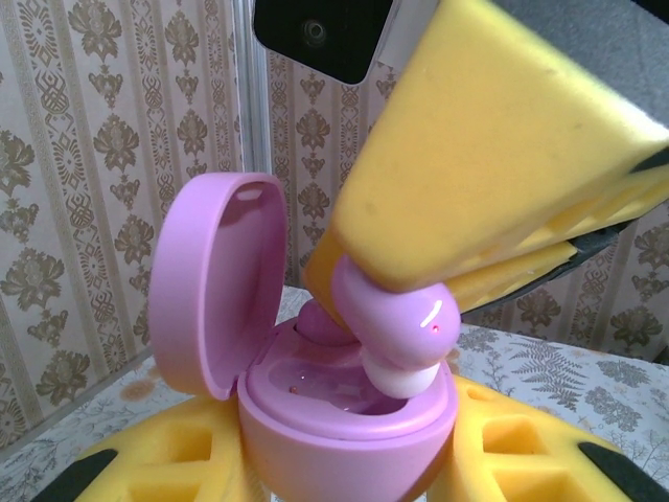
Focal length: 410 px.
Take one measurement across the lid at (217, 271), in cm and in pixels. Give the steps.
Physical span ≈ 3.5 cm
Opposite edges: (200, 393), (232, 173)
Apparent span = sqrt((232 - 200)^2 + (393 - 173)^2) = 222 px
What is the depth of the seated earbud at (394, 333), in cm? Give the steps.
Physical span ≈ 1.6 cm
Opposite edges: (344, 319), (449, 349)
Apparent span = sqrt((449 - 344)^2 + (349 - 319)^2) = 109 px
Distance from the camera = focal length * physical span / apparent span = 410 * 1.6 / 109 = 6.0 cm
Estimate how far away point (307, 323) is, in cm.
8.4
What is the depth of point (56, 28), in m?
0.442
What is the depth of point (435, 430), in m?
0.060
